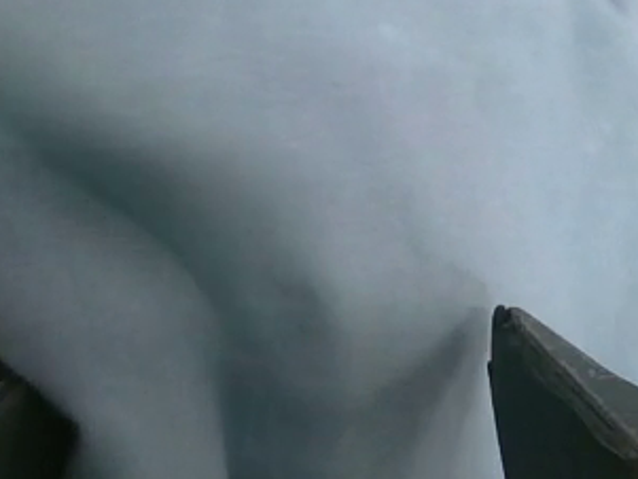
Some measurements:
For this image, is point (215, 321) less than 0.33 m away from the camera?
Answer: yes
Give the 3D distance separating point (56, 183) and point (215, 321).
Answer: 0.034 m
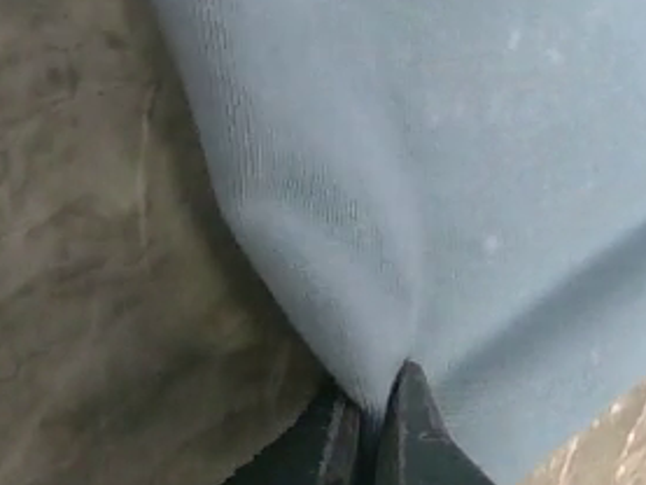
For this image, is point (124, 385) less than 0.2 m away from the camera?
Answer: yes
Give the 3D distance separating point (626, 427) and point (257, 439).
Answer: 0.112 m
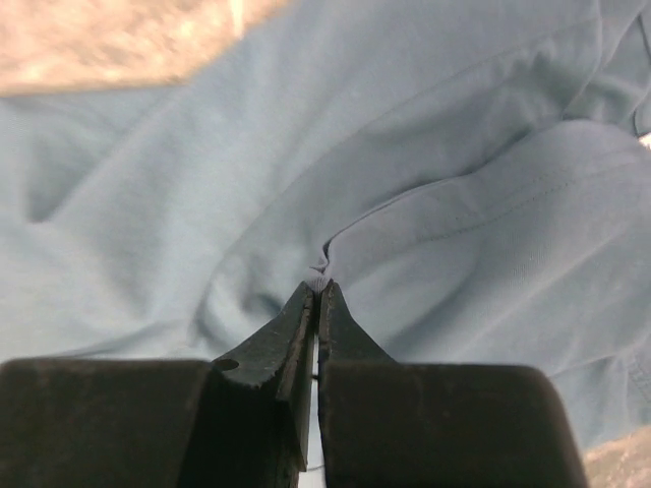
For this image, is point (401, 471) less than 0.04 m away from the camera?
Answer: yes
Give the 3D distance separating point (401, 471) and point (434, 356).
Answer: 0.171 m
